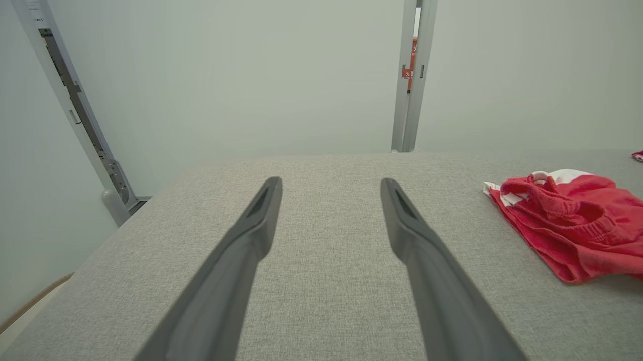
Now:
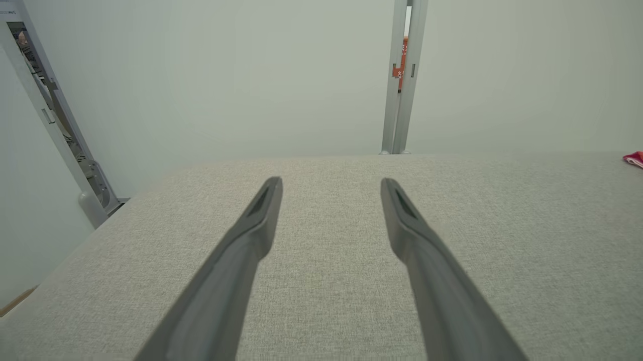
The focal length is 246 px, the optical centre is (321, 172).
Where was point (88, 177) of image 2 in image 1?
[110, 176]
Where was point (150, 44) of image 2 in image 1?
[170, 48]
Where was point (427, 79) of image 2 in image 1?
[437, 80]
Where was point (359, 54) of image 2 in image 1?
[370, 56]
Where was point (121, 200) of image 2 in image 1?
[140, 198]
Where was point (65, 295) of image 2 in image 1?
[103, 279]
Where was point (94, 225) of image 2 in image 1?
[117, 223]
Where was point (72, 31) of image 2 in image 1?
[95, 36]
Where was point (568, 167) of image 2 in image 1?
[576, 164]
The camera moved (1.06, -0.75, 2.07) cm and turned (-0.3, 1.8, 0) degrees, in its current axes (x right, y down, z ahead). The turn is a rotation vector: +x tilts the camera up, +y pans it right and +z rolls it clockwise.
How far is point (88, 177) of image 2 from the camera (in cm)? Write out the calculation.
Same point in image 1: (110, 176)
Lens distortion: too large to triangulate
Depth by eye ≈ 82.9 cm
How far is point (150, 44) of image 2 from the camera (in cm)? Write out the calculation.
Same point in image 1: (170, 48)
Lens distortion: small
With the camera's turn undone = (170, 48) rotated by (0.3, -1.8, 0) degrees = (159, 44)
Disparity in x = 159 − 150 = 9 px, too small to triangulate
Depth by eye ≈ 63.9 cm
